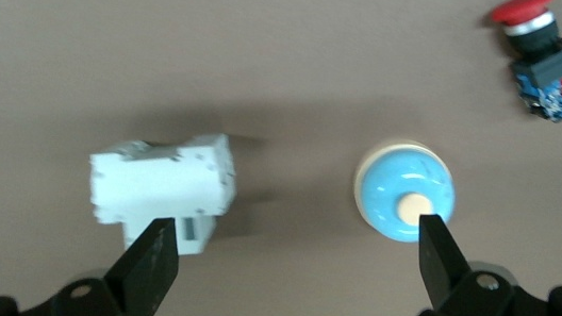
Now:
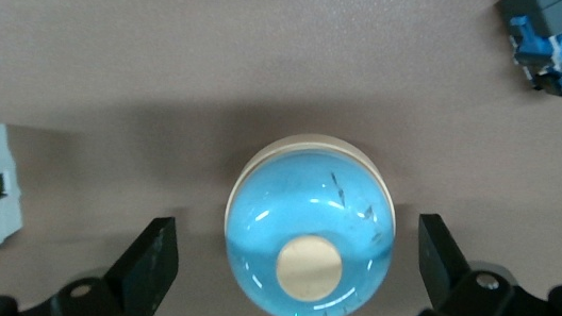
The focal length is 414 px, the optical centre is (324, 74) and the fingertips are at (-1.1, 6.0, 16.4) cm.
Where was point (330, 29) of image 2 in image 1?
[414, 78]
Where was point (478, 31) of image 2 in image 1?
[498, 79]
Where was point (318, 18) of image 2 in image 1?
[407, 72]
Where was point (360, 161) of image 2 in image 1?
[432, 154]
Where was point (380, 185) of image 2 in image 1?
[445, 168]
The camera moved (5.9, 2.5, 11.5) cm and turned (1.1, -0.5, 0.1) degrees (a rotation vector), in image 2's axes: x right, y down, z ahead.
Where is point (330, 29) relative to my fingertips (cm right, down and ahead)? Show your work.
In image 1: (414, 78)
Lens distortion: small
Without the rotation = (414, 78) rotated by (-1.1, 0.5, -0.1) degrees = (418, 86)
Parallax in x = 418 - 330 = 88 px
Pixels from centre = 418 - 324 = 94 px
Depth = (focal length × move right - pixels from centre × move ahead) / parallax = (414 × 5.9 - 94 × 11.5) / 88 = (2442.6 - 1081) / 88 = 1361.6 / 88 = 15.5 cm
Right of the camera = (x - centre x) × depth / focal length = (330 - 324) × 15.5 / 414 = 0.2 cm
Down from the camera = (y - centre y) × depth / focal length = (29 - 74) × 15.5 / 414 = -1.7 cm
Offset = (right, down, depth) - fingertips = (0.2, -1.7, 15.5) - (-1.1, 6.0, 16.4) = (1.3, -7.7, -0.9) cm
Would closing now pinch that exact spot? no
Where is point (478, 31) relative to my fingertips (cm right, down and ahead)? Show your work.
In image 1: (498, 79)
Lens distortion: small
Without the rotation = (498, 79) rotated by (-1.1, 0.5, -0.1) degrees = (502, 87)
Parallax in y = 87 - 31 = 56 px
Pixels from centre = 87 - 74 = 13 px
Depth = (focal length × move down - pixels from centre × move ahead) / parallax = (414 × 2.5 - 13 × 11.5) / 56 = (1035 - 149.5) / 56 = 885.5 / 56 = 15.8 cm
Right of the camera = (x - centre x) × depth / focal length = (478 - 324) × 15.8 / 414 = 5.9 cm
Down from the camera = (y - centre y) × depth / focal length = (31 - 74) × 15.8 / 414 = -1.6 cm
Offset = (right, down, depth) - fingertips = (5.9, -1.6, 15.8) - (-1.1, 6.0, 16.4) = (7.0, -7.6, -0.6) cm
Would closing now pinch that exact spot? no
